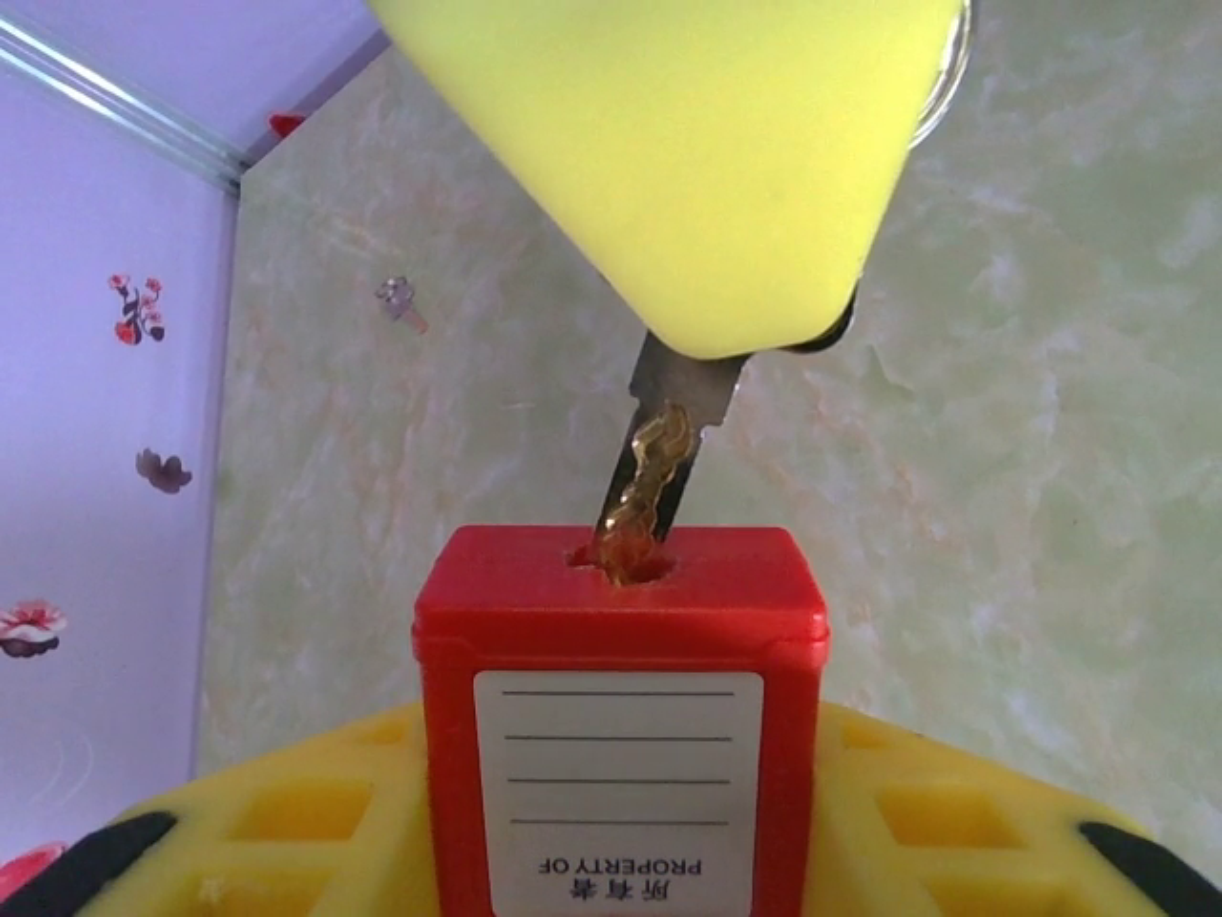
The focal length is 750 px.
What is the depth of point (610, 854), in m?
0.075
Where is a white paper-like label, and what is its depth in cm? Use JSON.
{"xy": [621, 774], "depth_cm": 7.2}
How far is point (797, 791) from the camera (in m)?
0.072
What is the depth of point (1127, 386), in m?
0.244
